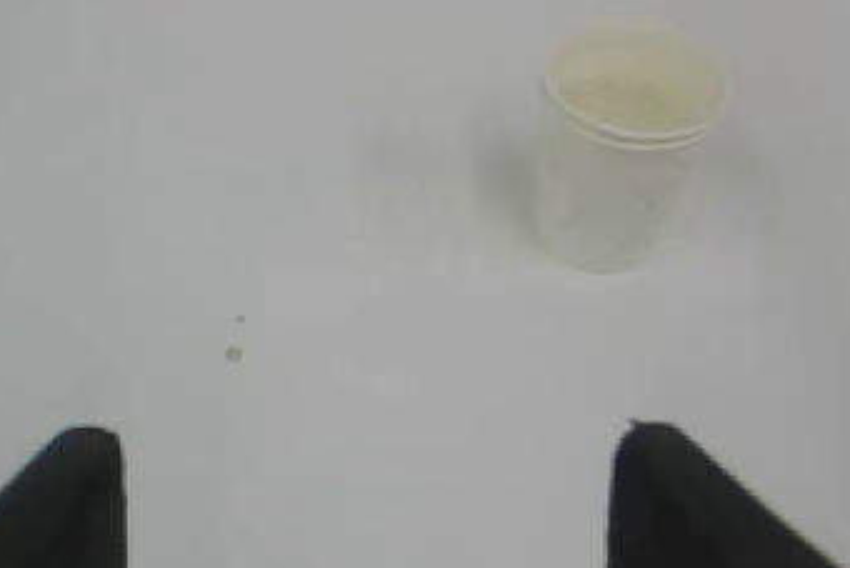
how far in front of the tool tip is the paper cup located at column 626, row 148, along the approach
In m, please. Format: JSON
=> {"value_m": 0.338}
